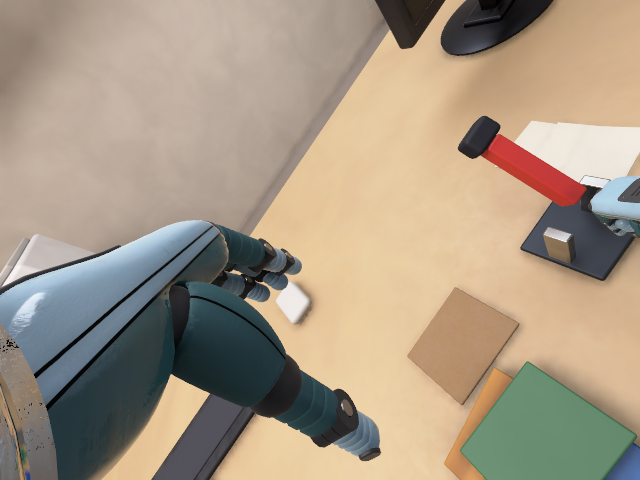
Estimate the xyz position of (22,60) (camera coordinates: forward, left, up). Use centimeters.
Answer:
(170.7, 175.5, 105.9)

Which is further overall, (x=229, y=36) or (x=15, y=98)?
(x=229, y=36)

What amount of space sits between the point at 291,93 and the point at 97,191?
1.76m

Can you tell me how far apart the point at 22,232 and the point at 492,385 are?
280.9cm

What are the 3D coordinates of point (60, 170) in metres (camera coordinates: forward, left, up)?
(1.984, 1.779, 0.476)

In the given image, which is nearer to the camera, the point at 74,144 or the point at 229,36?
the point at 74,144

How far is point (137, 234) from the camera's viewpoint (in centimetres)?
239.1

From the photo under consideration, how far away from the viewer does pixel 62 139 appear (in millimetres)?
1930

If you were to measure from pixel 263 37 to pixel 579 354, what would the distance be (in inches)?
108.25

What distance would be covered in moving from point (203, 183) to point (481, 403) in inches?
99.37

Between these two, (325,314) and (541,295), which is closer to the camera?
(541,295)

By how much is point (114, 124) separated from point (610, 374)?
267.8 cm

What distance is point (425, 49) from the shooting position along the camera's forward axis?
103.0 centimetres

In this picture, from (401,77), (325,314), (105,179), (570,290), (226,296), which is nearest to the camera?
(226,296)

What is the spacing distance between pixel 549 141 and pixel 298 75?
96.46 inches

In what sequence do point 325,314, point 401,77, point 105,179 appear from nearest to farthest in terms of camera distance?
1. point 325,314
2. point 401,77
3. point 105,179

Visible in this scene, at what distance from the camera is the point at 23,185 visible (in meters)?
1.91

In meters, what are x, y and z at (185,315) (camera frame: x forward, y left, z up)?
(0.073, 0.034, -0.019)

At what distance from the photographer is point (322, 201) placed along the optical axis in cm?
103.9

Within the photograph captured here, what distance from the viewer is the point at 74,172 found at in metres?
2.03

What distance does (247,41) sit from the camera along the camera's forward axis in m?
2.28

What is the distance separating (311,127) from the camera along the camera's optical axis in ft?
9.27

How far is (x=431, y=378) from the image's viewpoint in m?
0.57
